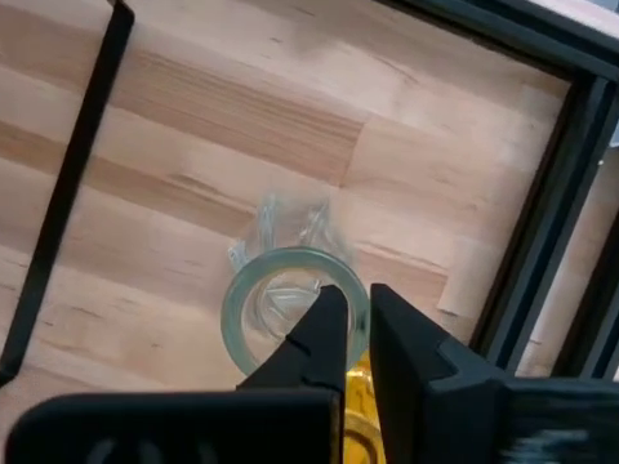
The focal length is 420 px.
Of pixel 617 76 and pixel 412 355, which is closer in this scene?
pixel 412 355

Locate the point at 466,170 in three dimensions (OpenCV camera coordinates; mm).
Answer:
(87, -34, 231)

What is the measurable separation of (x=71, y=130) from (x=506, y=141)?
0.763 ft

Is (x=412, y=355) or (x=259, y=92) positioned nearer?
(x=412, y=355)

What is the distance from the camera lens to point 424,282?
0.24 m

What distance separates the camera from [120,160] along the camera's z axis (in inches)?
8.64

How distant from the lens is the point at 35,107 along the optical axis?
8.43 inches

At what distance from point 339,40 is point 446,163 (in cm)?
8.7

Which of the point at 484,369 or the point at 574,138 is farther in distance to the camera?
the point at 574,138

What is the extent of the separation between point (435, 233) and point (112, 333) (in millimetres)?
186

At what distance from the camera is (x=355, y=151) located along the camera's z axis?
0.741ft

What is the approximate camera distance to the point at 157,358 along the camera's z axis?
232mm

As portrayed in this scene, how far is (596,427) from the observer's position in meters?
0.04

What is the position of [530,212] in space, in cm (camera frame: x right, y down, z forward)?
(12.2, -1.1, 22.7)

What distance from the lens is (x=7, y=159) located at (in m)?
0.22

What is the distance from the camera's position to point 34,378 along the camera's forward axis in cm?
22.9

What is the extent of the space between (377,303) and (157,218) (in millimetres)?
164

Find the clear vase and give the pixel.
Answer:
(281, 303)
